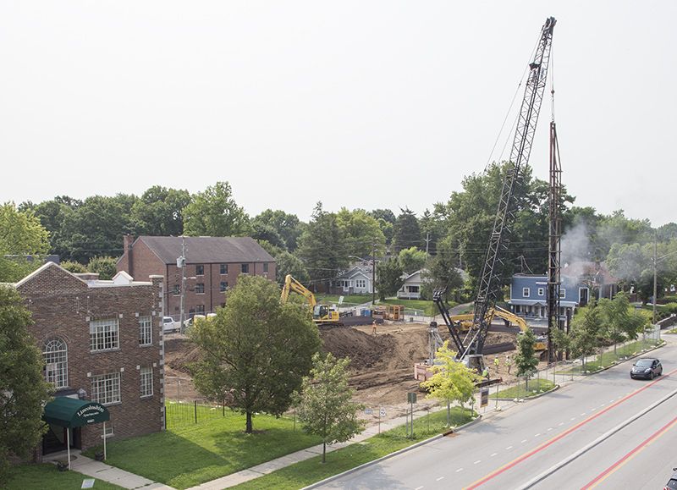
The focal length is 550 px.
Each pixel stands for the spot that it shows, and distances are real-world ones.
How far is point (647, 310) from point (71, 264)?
76979 mm

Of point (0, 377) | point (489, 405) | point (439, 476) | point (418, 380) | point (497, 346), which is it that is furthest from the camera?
point (497, 346)

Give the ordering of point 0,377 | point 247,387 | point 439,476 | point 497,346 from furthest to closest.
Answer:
point 497,346 → point 247,387 → point 439,476 → point 0,377

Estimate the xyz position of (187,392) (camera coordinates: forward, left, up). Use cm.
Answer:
(3700, 1014, -989)

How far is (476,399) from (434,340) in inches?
298

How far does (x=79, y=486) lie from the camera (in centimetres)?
2070

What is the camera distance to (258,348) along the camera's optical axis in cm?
2650

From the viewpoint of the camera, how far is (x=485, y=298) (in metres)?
44.8

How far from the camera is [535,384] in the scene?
122ft

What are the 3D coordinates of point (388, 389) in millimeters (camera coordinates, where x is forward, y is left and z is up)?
(37719, -3389, -9906)

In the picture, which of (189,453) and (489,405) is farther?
(489,405)

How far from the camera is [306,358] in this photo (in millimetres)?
27375

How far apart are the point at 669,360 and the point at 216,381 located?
39.8m

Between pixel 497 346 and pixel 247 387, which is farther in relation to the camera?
pixel 497 346

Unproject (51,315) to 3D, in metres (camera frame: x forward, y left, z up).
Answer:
(24.41, 12.73, -3.11)

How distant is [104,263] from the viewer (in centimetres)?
7944

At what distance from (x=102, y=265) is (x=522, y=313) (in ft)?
199

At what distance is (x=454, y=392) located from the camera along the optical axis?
28.5 m

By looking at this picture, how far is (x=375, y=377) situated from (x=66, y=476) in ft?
76.3

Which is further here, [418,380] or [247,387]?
[418,380]

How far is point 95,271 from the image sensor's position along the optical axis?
7869 centimetres

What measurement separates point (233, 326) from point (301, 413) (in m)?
6.05

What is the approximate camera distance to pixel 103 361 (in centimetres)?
2616
